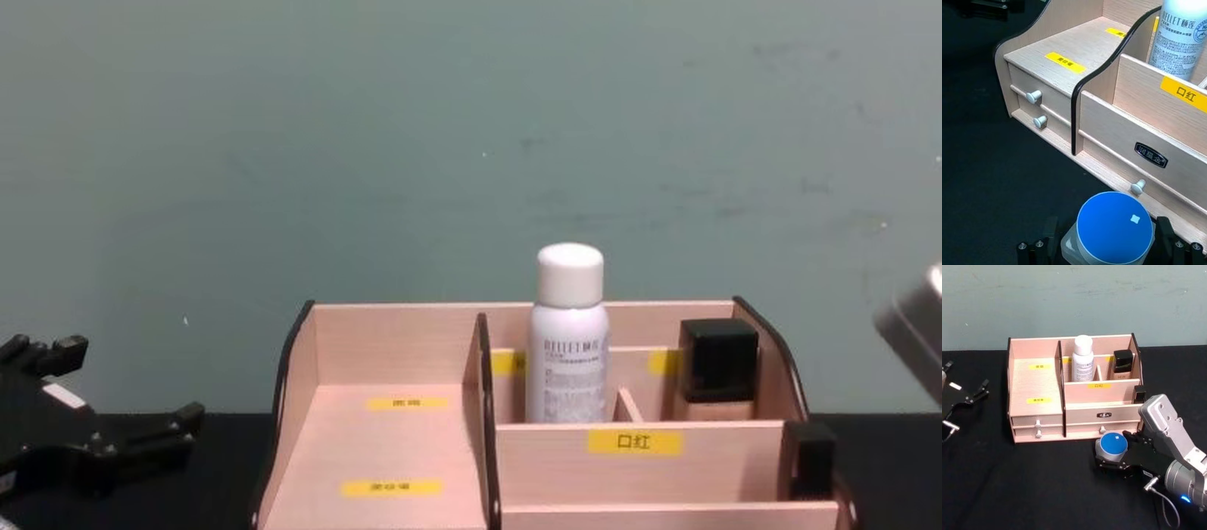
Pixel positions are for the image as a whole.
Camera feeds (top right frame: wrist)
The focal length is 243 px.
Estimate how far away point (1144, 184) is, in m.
0.23
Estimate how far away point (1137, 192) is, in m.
0.23
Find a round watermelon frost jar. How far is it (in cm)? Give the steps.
Pixel: (1115, 228)
Edge pixels: (1077, 217), (1145, 257)
Size in the image = √((1145 - 1077)² + (257 - 217)²) = 79 px
Real size ≈ 5.3 cm
Depth = focal length × real size / size in the image = 243 × 5.3 / 79 = 16.3 cm
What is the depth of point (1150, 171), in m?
0.21
